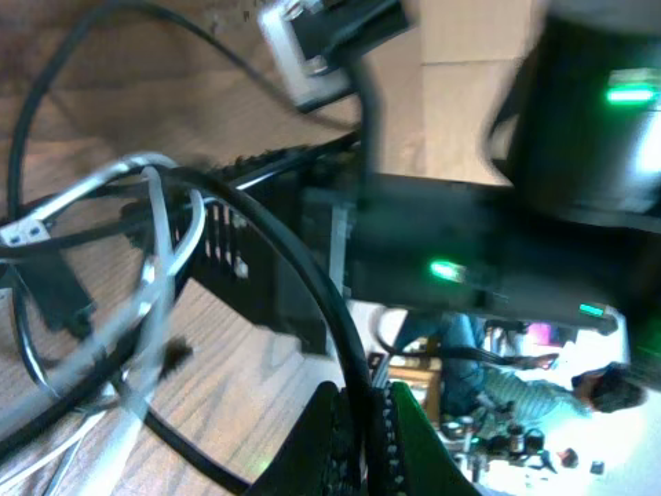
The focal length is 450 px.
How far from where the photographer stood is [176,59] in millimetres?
259

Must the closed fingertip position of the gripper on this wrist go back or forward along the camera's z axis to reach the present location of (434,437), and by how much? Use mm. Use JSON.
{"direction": "back", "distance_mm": 27}

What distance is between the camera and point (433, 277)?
6.46 inches

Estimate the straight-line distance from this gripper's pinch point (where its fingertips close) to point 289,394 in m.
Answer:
0.34

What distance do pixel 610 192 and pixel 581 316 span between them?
0.06 metres

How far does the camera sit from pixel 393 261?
6.51 inches

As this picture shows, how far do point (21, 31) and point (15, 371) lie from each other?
13.7 centimetres

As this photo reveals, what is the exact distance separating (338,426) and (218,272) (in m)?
0.12

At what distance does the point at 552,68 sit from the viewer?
0.12 meters

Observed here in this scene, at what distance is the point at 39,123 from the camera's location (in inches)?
7.63

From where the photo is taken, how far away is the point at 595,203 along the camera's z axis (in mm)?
128

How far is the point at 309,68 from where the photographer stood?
15.9cm

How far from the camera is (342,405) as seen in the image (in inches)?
3.21

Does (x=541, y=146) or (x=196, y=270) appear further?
(x=196, y=270)

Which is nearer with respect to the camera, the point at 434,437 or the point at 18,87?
the point at 434,437

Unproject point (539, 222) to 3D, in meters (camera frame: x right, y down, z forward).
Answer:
(0.074, -0.009, 0.154)

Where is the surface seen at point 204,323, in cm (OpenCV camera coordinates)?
(-8.2, 4.9, 29.8)

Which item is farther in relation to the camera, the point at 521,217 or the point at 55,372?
the point at 55,372

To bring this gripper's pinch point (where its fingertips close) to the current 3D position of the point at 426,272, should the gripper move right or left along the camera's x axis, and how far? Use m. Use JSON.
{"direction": "right", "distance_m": 0.029}

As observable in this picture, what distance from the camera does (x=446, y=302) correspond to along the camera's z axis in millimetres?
168

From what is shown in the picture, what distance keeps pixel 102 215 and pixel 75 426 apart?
100 millimetres

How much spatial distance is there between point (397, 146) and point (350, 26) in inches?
20.23

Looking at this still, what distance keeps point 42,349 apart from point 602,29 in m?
0.24

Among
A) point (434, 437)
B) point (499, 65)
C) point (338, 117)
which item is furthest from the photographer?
point (499, 65)

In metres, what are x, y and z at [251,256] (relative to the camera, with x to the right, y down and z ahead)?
(-0.029, 0.003, 0.169)

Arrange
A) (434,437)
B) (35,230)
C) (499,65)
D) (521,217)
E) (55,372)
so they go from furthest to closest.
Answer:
(499,65), (55,372), (35,230), (521,217), (434,437)

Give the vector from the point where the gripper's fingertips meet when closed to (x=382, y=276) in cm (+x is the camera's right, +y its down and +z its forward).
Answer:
(1.3, -2.3, 7.4)
